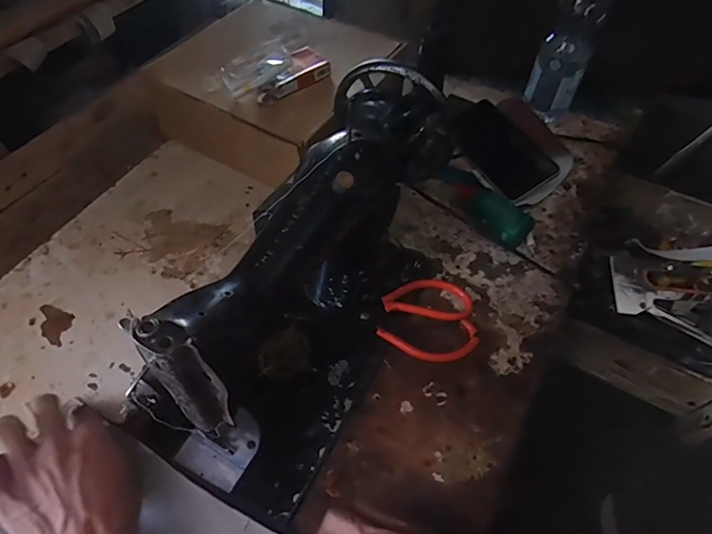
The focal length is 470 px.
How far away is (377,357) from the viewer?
1.605ft

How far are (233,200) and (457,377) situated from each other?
0.356 meters

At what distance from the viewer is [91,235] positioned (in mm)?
570

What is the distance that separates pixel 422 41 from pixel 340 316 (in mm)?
425

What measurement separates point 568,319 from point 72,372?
573 millimetres

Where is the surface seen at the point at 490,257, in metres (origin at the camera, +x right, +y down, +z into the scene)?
(0.161, -0.011, 0.574)

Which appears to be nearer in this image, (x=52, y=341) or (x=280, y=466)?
(x=280, y=466)

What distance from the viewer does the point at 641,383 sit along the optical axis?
61.6 cm

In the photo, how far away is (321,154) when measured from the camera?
404 millimetres

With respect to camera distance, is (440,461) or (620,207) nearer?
(440,461)

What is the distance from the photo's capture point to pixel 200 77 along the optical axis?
1.975 ft

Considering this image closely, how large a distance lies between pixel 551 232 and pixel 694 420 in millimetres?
295

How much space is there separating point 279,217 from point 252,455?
22.1cm

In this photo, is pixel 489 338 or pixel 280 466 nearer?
pixel 280 466

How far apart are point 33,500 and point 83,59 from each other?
41.97 inches

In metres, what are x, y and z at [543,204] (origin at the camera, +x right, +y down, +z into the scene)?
(0.246, -0.082, 0.629)

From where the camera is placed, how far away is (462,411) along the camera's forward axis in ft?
1.507

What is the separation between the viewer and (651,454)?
1.096 m

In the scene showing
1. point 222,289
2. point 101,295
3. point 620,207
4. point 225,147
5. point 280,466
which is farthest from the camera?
point 620,207

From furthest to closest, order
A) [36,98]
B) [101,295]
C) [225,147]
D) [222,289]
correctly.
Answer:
[36,98], [225,147], [101,295], [222,289]

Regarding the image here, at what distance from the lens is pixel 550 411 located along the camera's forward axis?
1.188 metres

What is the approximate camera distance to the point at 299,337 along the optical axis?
0.499m

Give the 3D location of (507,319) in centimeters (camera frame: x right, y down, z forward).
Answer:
(16.6, 5.8, 52.3)
